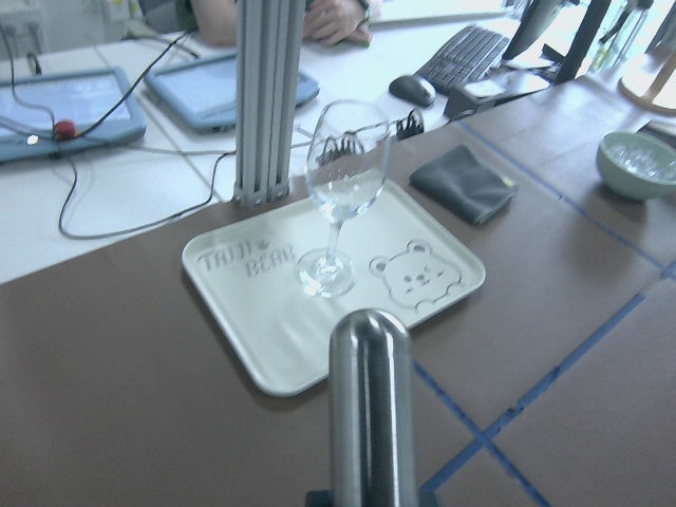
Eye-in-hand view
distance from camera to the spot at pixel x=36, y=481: 374 millimeters
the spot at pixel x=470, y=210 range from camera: 671 millimeters
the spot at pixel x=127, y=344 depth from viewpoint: 466 millimeters
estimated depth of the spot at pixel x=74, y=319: 477 millimeters
